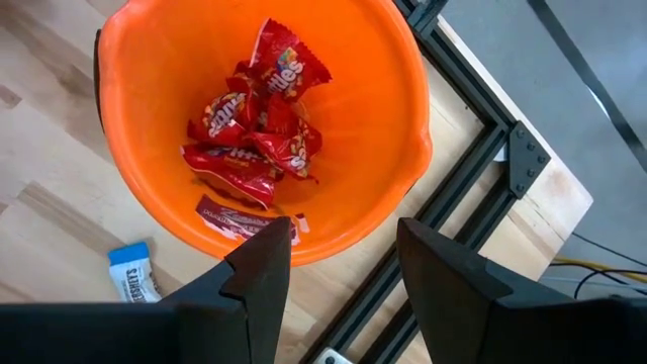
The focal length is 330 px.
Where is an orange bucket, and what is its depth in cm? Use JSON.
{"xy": [405, 91], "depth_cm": 19.3}
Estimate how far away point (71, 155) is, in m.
0.26
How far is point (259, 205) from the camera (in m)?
0.24
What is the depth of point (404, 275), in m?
0.10
